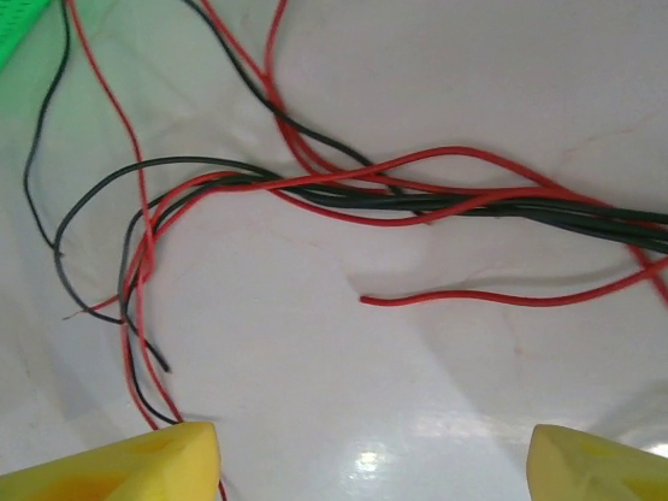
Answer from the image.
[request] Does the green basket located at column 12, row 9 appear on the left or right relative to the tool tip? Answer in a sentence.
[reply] The side of the gripper that the green basket located at column 12, row 9 is on is the left.
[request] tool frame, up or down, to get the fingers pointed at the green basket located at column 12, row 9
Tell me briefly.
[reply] You'd move up.
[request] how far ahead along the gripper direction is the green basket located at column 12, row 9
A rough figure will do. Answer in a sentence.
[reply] The fingertips would draw even with the green basket located at column 12, row 9 after a forward move of 26cm.
